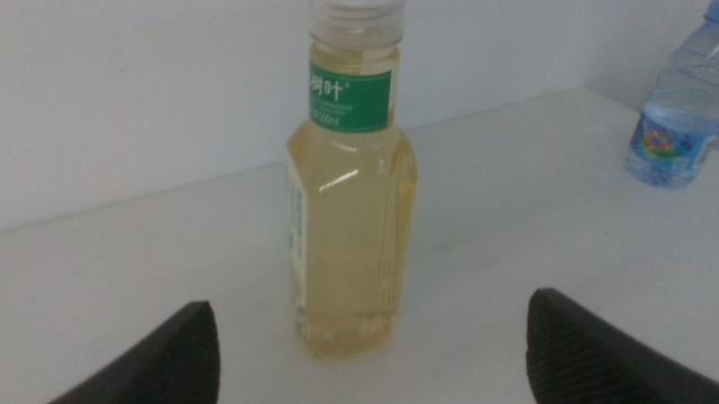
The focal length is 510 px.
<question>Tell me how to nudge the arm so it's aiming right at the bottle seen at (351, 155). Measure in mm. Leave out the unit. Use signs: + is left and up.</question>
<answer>[+7, +10]</answer>
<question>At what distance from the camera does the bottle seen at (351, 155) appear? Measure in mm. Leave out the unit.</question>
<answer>229</answer>
